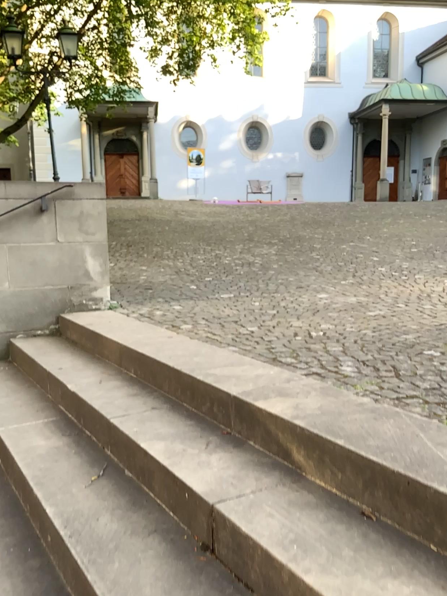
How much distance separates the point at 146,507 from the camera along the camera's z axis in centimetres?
183

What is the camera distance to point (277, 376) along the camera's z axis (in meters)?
2.18

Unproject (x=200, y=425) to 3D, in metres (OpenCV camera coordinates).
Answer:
(-0.09, 0.48, 2.17)

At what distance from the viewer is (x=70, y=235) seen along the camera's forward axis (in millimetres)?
4134

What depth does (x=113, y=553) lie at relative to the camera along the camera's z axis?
160 cm

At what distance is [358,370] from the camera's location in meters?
2.39

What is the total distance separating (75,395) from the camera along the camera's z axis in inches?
104

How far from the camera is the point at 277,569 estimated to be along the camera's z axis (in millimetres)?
1367

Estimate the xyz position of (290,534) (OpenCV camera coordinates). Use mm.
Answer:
(160, 564, 1390)

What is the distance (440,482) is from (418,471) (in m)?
0.07

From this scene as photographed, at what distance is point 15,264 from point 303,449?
2.87 metres

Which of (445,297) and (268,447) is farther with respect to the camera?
(445,297)

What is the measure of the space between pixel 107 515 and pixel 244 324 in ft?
5.95

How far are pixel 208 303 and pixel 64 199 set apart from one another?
49.9 inches

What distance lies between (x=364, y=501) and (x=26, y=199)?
10.7 ft

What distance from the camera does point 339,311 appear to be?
370cm

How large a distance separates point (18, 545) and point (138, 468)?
46cm

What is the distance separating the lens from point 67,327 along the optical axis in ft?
11.4

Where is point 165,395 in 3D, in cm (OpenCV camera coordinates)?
(-26, 43, 256)
